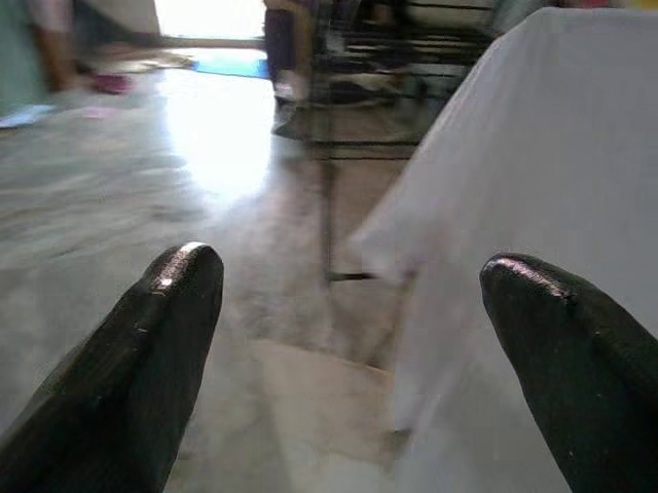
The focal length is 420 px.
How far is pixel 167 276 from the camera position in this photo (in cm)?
7.9

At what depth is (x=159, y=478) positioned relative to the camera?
0.071m

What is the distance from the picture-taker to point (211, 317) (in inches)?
3.77

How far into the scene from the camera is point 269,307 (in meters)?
1.030

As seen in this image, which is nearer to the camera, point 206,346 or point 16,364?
point 206,346

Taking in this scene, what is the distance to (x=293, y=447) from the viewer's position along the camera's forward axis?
0.803 m

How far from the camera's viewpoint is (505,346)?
96 millimetres

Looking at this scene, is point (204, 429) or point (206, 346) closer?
point (206, 346)

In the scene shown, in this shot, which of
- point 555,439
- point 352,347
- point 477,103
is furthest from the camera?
point 352,347

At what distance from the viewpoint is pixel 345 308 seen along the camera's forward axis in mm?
1047

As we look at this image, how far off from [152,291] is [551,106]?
12.33 inches

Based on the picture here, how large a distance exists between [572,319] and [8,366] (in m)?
1.086

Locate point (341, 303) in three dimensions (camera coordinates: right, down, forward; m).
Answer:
(0.025, 0.148, 1.058)

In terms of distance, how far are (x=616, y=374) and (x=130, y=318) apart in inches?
2.98

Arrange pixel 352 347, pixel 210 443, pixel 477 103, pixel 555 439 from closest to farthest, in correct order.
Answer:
1. pixel 555 439
2. pixel 477 103
3. pixel 210 443
4. pixel 352 347

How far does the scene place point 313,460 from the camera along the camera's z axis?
2.588 feet

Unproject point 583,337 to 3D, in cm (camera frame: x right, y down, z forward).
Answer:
(4.2, 1.5, 6.8)

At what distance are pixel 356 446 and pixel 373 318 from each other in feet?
1.013

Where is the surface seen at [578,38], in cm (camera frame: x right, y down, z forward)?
(16.6, -13.9, 27.7)

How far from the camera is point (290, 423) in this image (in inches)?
32.77

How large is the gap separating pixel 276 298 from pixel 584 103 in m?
0.868
